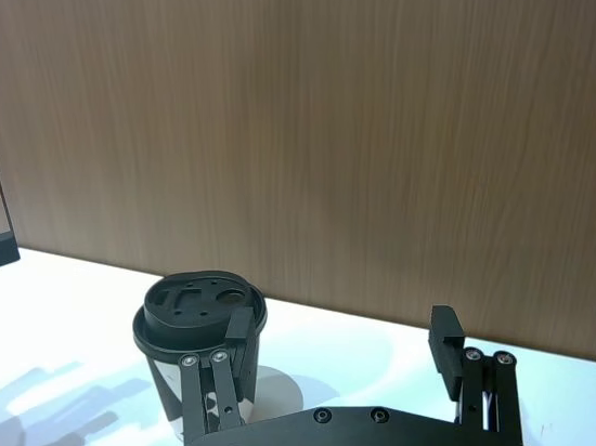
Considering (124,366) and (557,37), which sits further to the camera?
(124,366)

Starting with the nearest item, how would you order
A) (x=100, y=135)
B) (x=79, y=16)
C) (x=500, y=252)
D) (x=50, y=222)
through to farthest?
(x=500, y=252)
(x=79, y=16)
(x=100, y=135)
(x=50, y=222)

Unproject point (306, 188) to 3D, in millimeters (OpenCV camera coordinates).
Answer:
(9, -34, 428)

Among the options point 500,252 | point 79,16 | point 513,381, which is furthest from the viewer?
point 79,16

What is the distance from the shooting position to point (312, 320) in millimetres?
451

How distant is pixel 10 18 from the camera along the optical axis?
19.18 inches

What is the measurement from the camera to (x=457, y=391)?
0.473 ft

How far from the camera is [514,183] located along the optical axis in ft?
1.159

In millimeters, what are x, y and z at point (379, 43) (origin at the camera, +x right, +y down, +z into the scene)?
(69, -150, 353)

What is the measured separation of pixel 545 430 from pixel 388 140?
0.265m

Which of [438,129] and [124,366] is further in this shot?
[124,366]

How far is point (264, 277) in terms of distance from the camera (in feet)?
1.602

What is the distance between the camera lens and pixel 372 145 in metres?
0.387

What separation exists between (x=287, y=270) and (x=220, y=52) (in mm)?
233

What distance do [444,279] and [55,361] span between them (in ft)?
1.224

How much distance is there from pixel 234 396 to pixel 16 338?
39.5 centimetres

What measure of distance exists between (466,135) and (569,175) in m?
0.088

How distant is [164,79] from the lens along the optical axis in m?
0.442

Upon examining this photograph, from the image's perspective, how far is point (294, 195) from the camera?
436 mm

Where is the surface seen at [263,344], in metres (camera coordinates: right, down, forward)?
(-0.033, 0.119, 0.415)

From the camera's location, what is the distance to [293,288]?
0.479 metres

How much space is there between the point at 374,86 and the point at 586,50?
0.525 ft

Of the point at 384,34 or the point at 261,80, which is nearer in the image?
the point at 384,34
